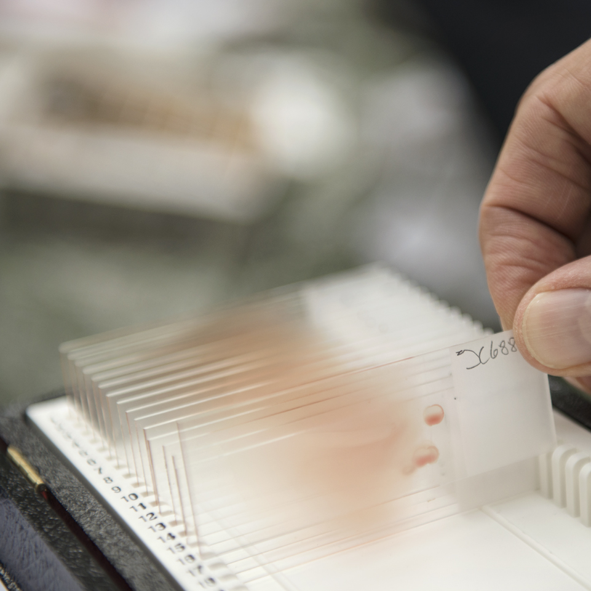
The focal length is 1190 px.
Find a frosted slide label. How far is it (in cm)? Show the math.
Pixel: (498, 405)
Edges: (487, 336), (508, 464)
Size in pixels = √((508 − 487)² + (464 − 336)²) = 130 px
Physical size ≈ 2.3 cm
Distance from the camera = focal length × physical size / size in pixels = 1190 × 2.3 / 130 = 21.1 cm
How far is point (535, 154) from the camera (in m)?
0.259
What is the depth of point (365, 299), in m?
0.259
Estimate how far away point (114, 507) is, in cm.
20.2
